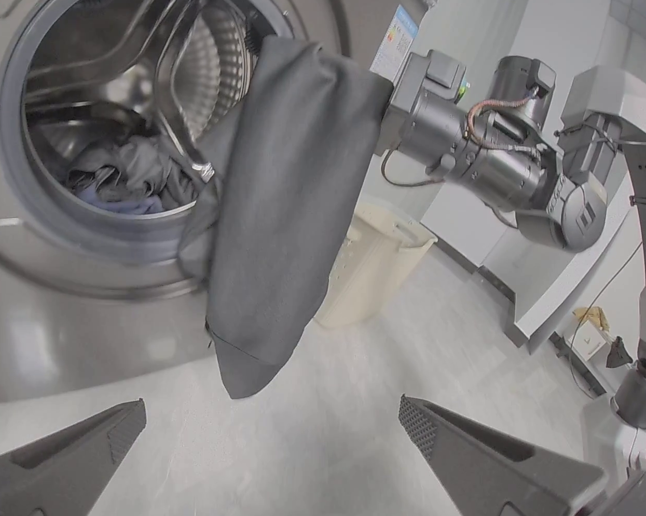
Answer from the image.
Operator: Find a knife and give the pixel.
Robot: I don't see a knife.
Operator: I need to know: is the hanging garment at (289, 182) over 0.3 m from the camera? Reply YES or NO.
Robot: NO
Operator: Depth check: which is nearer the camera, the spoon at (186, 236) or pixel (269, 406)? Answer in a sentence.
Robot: I can't spot any spoon.
